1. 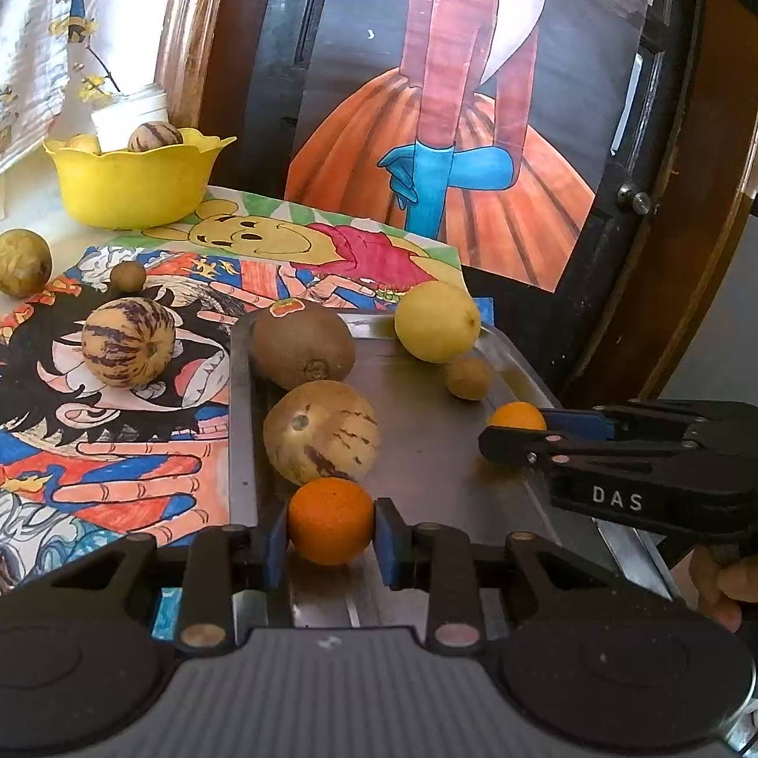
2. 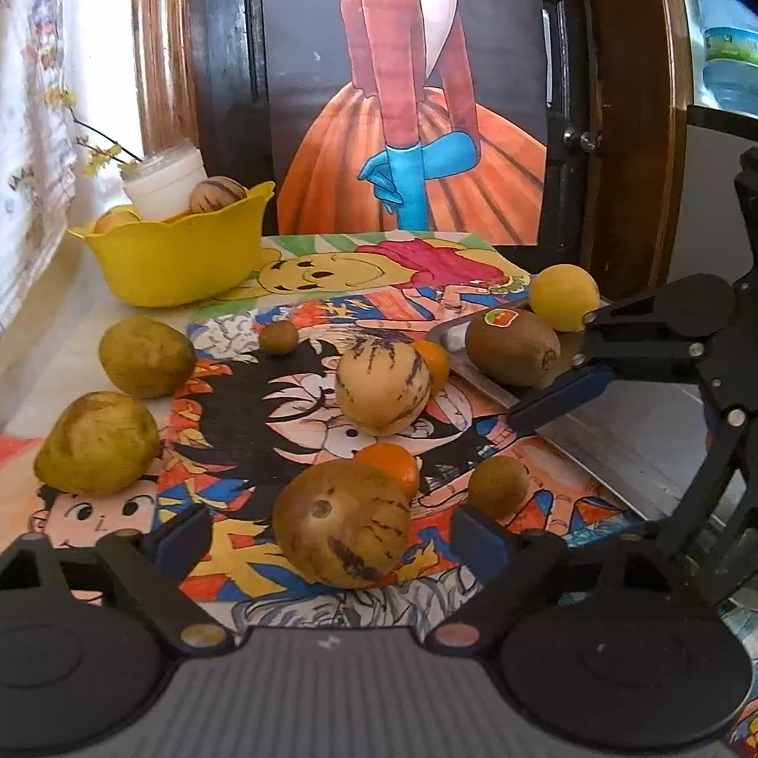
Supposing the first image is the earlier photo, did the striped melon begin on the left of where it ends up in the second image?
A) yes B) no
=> A
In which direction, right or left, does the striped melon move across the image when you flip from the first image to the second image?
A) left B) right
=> B
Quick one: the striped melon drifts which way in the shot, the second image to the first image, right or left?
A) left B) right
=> A
